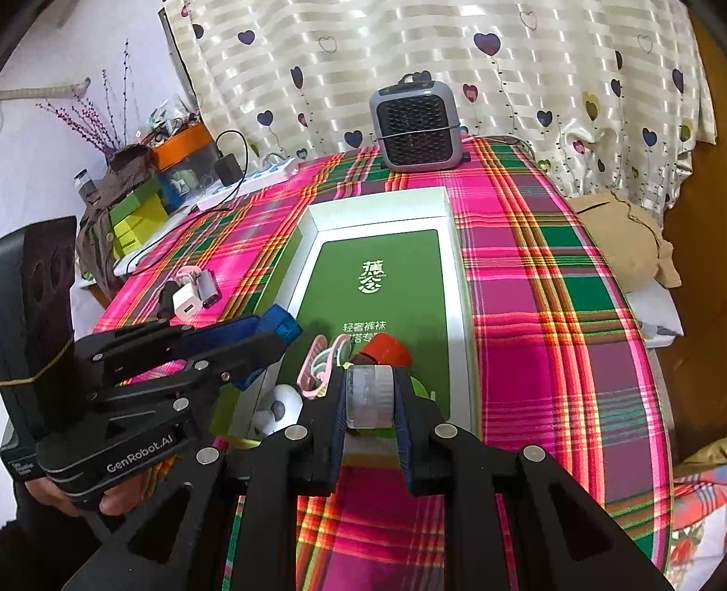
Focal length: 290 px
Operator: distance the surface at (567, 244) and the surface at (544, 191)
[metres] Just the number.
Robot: 0.112
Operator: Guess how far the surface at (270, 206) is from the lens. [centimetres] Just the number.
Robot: 44.9
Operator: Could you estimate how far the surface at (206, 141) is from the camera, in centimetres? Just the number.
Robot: 73.9
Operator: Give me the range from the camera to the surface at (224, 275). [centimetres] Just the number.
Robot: 33.1
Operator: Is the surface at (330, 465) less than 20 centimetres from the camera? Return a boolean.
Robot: True
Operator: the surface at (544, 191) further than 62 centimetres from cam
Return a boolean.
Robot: False
